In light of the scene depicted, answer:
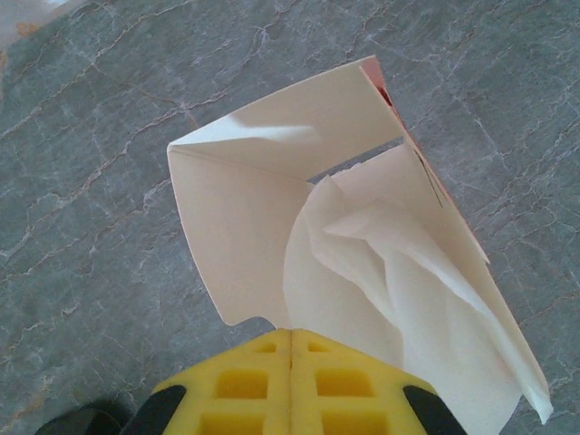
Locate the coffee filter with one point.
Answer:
[362,263]

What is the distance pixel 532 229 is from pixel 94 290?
0.263 meters

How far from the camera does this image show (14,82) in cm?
25.7

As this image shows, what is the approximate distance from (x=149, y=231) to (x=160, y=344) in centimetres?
7.1

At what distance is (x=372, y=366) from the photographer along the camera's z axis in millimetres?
71

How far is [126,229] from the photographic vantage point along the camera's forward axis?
0.230 metres

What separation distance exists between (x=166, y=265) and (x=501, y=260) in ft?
0.633

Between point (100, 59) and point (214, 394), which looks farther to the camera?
point (100, 59)

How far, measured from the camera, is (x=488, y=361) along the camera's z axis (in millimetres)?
172

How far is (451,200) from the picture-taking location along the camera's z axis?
0.187 meters

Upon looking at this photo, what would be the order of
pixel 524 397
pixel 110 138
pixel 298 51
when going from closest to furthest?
pixel 524 397 < pixel 298 51 < pixel 110 138

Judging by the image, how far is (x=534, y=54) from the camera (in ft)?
0.613

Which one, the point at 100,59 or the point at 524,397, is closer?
the point at 524,397

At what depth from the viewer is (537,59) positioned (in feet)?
0.611

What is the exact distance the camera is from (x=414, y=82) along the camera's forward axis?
0.652ft

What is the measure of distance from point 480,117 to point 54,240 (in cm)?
27.9

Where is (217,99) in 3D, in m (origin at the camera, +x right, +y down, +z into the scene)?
(-0.048, -0.073, 0.223)

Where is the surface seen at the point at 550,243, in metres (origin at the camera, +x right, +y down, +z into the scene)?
(0.131, 0.015, 0.179)
